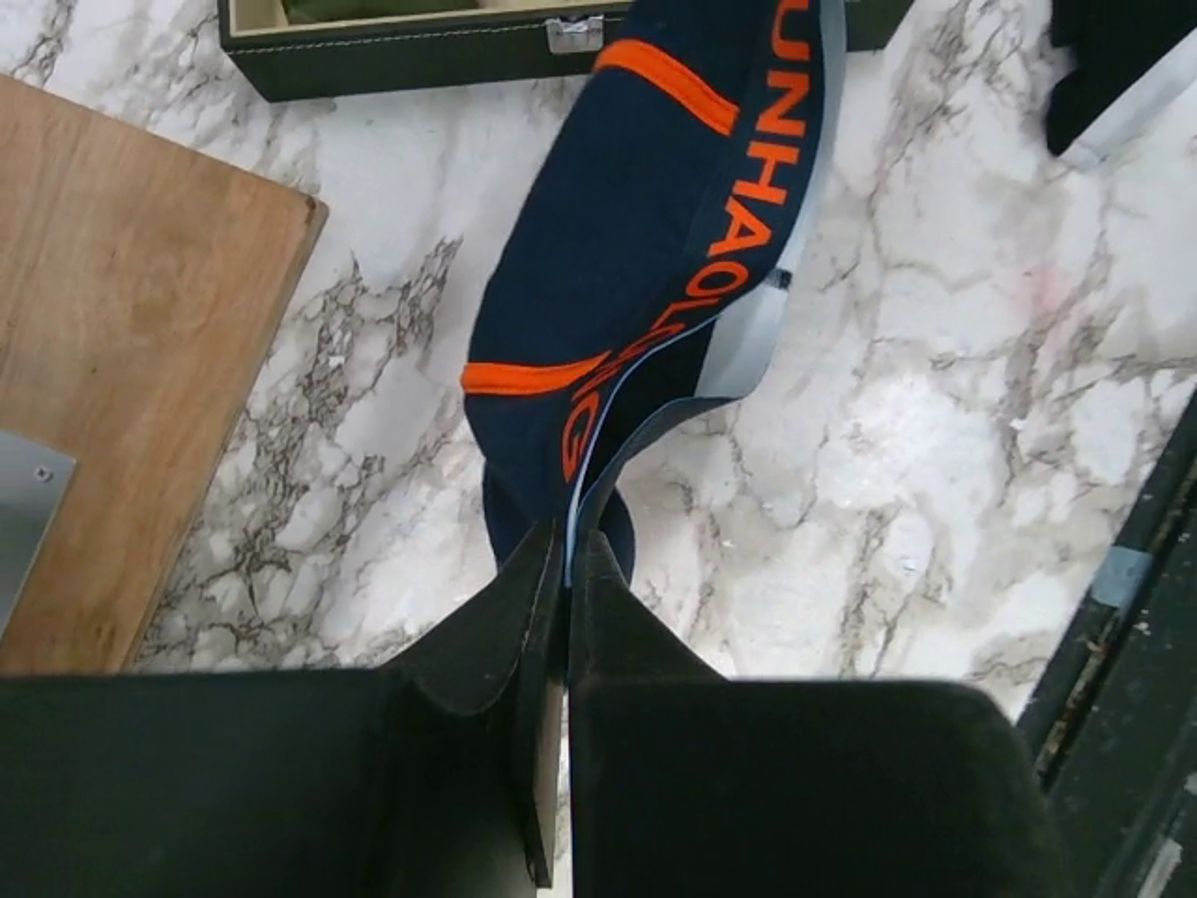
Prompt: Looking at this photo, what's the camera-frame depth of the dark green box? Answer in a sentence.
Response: The photo places the dark green box at a depth of 35.7 cm.

